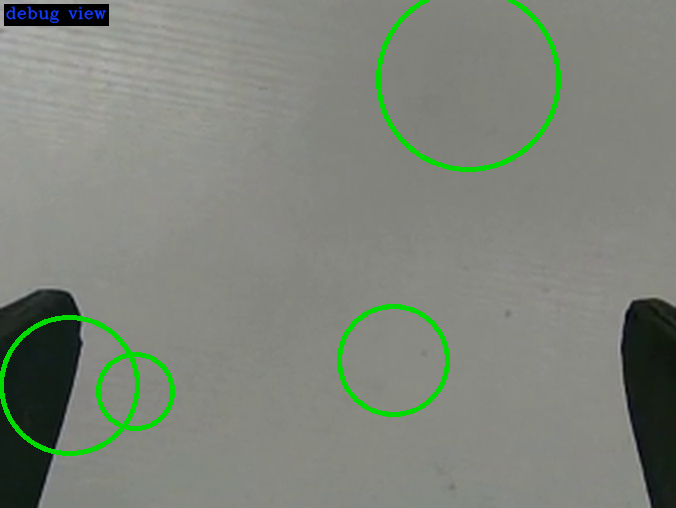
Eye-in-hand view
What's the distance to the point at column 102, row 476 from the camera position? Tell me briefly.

338 mm from the camera.

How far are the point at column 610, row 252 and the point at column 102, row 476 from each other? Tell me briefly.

Approximately 225 mm.

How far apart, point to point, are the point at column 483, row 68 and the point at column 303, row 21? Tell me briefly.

Close to 79 mm.

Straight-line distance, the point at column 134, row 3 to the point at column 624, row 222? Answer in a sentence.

It comes to 225 mm.

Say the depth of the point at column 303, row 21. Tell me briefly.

Roughly 368 mm from the viewpoint.

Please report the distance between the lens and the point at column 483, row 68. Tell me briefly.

Maybe 382 mm.

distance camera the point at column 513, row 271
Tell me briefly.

Roughly 377 mm from the viewpoint.

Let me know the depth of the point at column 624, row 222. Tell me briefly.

Depth: 389 mm.

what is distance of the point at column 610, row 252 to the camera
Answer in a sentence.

I'd estimate 386 mm.

